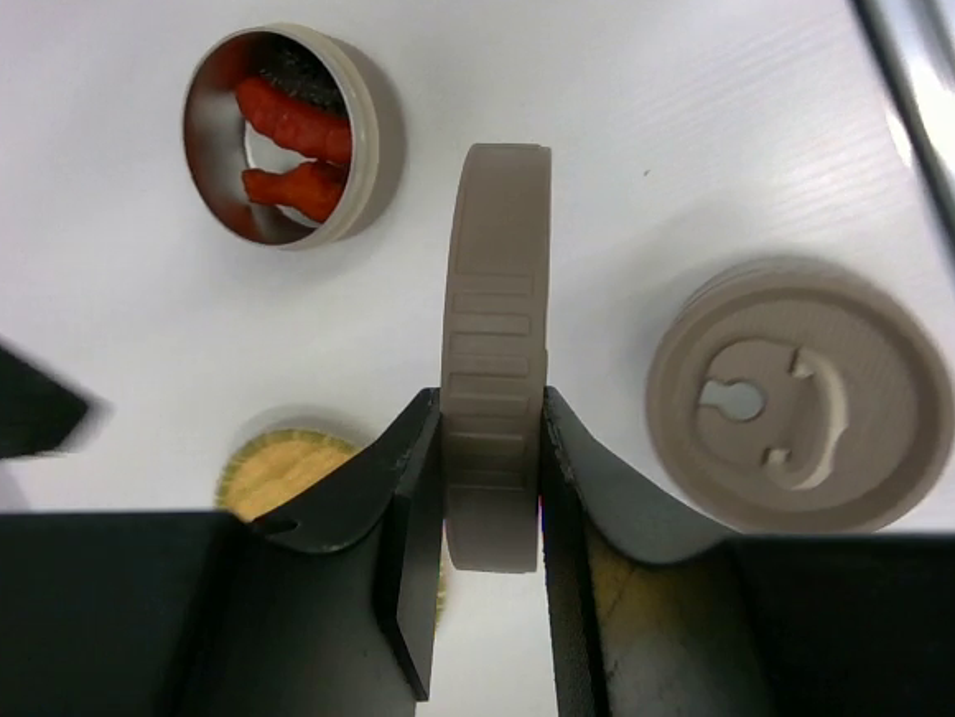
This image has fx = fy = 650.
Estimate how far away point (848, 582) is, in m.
0.032
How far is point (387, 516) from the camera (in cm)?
7.9
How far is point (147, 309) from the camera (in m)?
0.456
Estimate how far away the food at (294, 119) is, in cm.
35.1
